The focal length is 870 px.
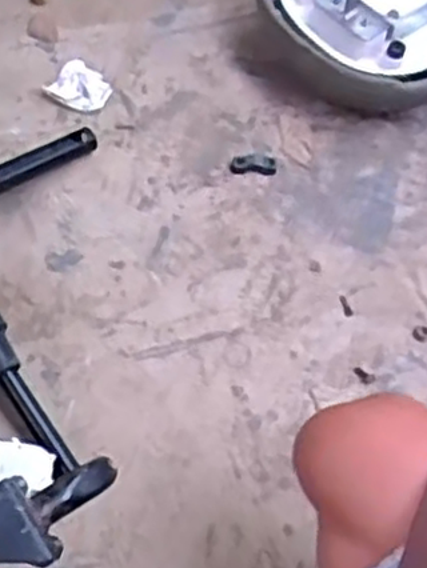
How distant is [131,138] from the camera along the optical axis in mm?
1020

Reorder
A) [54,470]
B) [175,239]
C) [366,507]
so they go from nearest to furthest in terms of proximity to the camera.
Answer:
[366,507] < [54,470] < [175,239]

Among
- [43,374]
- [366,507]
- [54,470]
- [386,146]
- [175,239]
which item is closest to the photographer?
[366,507]

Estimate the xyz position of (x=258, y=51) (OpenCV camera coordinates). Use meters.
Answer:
(0.054, -0.287, 1.092)

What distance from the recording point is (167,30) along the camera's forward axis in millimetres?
1120

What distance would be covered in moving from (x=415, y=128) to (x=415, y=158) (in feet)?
0.165

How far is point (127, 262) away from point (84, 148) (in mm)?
153

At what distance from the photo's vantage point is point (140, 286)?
3.001 feet

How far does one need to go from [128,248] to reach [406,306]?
0.978 feet

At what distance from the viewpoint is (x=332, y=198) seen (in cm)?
99.9

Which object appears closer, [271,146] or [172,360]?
[172,360]

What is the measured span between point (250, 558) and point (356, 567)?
0.259m

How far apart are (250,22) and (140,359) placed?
1.668 ft

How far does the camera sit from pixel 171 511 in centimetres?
78.5

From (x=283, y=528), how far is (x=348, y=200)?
38.9 centimetres

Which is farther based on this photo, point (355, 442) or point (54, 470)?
point (54, 470)

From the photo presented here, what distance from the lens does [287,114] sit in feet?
3.438

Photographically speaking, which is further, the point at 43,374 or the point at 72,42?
the point at 72,42

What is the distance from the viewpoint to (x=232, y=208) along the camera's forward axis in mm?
979

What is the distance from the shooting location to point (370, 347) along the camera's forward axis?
89.6 cm

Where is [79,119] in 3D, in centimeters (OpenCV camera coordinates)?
(-15.9, -19.6, 103.0)

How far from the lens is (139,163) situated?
100.1cm

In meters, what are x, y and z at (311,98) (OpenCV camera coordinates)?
(0.115, -0.221, 1.056)
